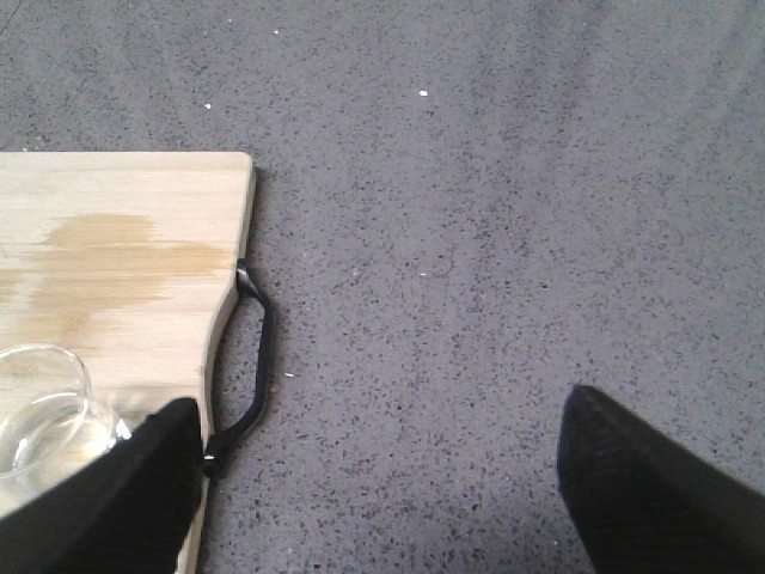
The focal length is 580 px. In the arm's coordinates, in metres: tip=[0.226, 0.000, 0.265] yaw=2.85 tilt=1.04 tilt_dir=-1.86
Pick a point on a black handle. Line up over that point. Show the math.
Black handle: at (221, 441)
Spot straight below the gripper: below the picture
Offset right in the picture ≈ -0.075 m
Offset up in the picture ≈ 0.058 m
Picture right, in the arm's axes = (cos(yaw), sin(yaw)) = (cos(2.85), sin(2.85)) = (-0.958, 0.287)
Picture up, in the arm's axes = (-sin(yaw), cos(yaw)) = (-0.287, -0.958)
Move = offset right × picture right + offset up × picture up = -0.075 × (-0.958, 0.287) + 0.058 × (-0.287, -0.958) = (0.055, -0.077) m
Target = tip + move = (0.226, 0.000) + (0.055, -0.077) = (0.281, -0.077) m
Distance to move = √(0.055² + (-0.077)²) = 0.095 m
Lined up to begin with (within 0.02 m)? 0.095 ≥ 0.02, so no
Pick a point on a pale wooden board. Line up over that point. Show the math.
Pale wooden board: at (123, 244)
Spot straight below the gripper: below the picture
Offset right in the picture ≈ -0.140 m
Offset up in the picture ≈ 0.165 m
Picture right, in the arm's axes = (cos(yaw), sin(yaw)) = (cos(2.85), sin(2.85)) = (-0.958, 0.287)
Picture up, in the arm's axes = (-sin(yaw), cos(yaw)) = (-0.287, -0.958)
Move = offset right × picture right + offset up × picture up = -0.140 × (-0.958, 0.287) + 0.165 × (-0.287, -0.958) = (0.087, -0.198) m
Target = tip + move = (0.226, 0.000) + (0.087, -0.198) = (0.313, -0.198) m
Distance to move = √(0.087² + (-0.198)²) = 0.216 m
Lined up to begin with (within 0.02 m)? 0.216 ≥ 0.02, so no
